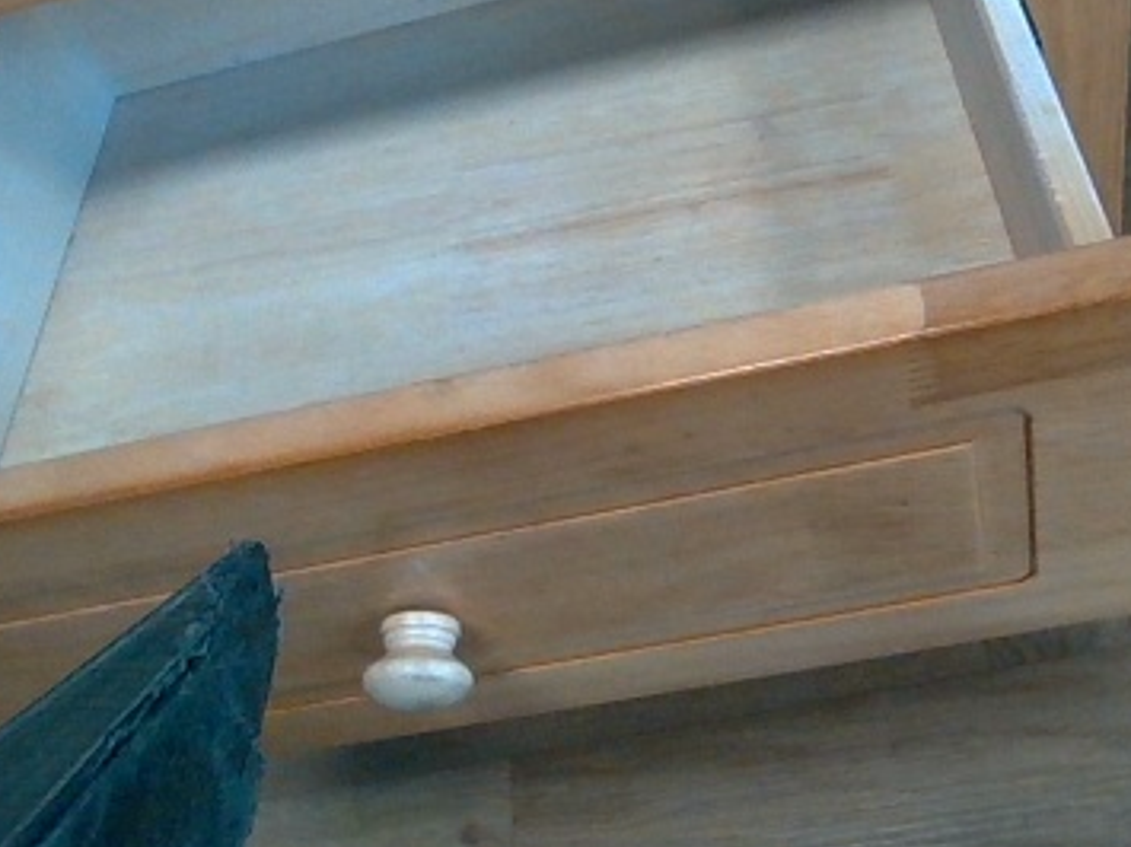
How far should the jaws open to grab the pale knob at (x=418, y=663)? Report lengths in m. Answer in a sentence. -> The pale knob at (x=418, y=663) is approximately 0.020 m in width.
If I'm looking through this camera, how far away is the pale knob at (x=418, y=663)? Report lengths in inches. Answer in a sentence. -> The camera sees the pale knob at (x=418, y=663) at a depth of 11.1 in.
